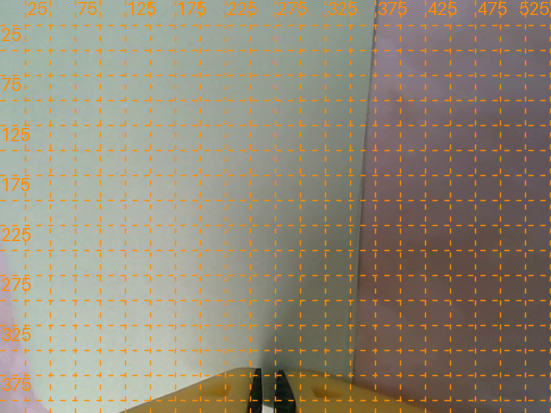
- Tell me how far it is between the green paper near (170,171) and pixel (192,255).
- 0.7 in.
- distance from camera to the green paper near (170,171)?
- 3.5 in.
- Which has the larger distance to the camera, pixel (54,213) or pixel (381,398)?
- Pixel (54,213).
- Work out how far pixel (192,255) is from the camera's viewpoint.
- 3.6 in.
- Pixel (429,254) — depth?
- 2.7 in.
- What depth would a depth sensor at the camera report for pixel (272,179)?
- 3.1 in.
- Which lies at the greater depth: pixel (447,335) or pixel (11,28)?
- Pixel (11,28).
